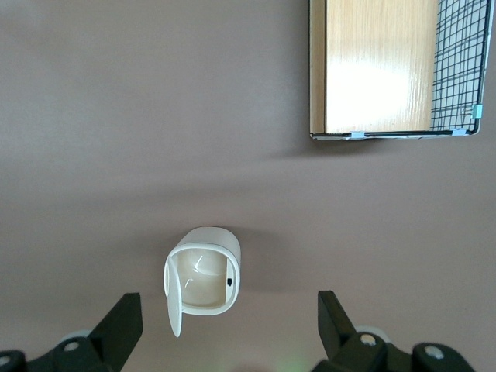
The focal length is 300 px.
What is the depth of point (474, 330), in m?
0.654
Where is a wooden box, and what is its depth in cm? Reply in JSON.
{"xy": [380, 65], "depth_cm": 42.8}
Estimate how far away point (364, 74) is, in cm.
43.1
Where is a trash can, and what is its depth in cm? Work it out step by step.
Position in the image: (202, 280)
Opposite edges: (163, 281), (239, 281)
Size in pixels = 239 - 163 = 76 px
Physical size ≈ 13.7 cm
Distance = focal length × physical size / size in pixels = 300 × 13.7 / 76 = 54.1 cm
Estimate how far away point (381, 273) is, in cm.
63.9
